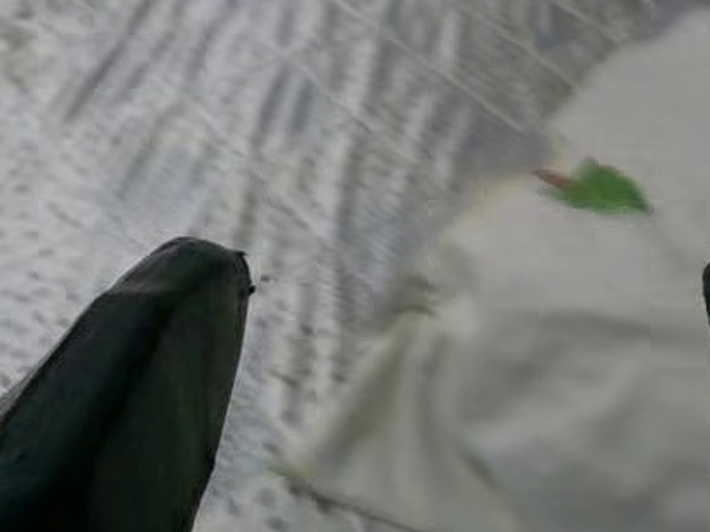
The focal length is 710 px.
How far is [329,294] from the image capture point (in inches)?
17.29

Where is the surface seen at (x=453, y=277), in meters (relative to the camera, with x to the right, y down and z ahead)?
(0.046, 0.005, 0.325)

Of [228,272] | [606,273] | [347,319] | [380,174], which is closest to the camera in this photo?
[228,272]

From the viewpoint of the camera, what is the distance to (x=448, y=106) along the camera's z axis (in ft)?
1.841

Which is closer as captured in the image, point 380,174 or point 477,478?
point 477,478

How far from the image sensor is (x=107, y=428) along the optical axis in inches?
2.54

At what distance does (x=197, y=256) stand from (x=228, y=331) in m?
0.012

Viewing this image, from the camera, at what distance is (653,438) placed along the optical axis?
27.6cm

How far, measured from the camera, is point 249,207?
485 mm

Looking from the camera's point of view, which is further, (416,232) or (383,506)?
(416,232)

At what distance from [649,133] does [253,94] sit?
328mm

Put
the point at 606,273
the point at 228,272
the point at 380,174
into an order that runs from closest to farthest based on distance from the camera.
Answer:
the point at 228,272 < the point at 606,273 < the point at 380,174

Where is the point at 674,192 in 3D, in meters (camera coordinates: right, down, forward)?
(0.145, -0.033, 0.306)

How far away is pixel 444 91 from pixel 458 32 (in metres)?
0.094

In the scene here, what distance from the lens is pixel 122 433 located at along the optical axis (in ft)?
0.220

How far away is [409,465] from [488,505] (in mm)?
41

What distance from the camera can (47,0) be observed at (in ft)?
2.111

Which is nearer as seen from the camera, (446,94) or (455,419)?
(455,419)

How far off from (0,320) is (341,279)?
0.640 ft

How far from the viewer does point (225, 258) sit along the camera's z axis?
9.5 cm

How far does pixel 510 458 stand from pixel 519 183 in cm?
12.7

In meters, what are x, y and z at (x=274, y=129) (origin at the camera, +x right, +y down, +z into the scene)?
(-0.061, -0.103, 0.537)

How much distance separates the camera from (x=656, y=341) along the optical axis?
0.277m
